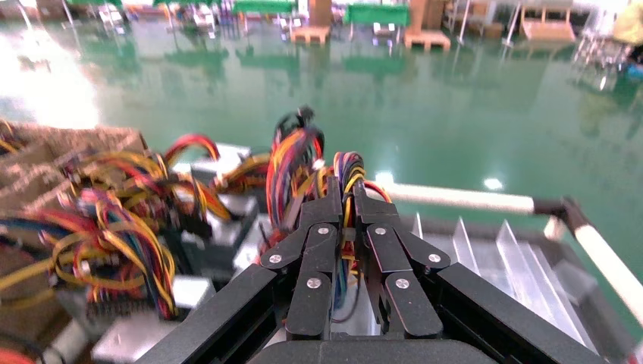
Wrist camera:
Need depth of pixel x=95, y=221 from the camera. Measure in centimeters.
Approximately 29.9 cm.
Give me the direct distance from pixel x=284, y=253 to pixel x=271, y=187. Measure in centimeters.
Estimated: 23.0 cm.
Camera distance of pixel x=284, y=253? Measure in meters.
About 0.106 m.
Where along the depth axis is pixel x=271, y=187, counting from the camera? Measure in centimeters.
It's 33.2 cm away.
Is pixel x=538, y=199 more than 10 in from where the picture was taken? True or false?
True
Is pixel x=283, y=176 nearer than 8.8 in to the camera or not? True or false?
False
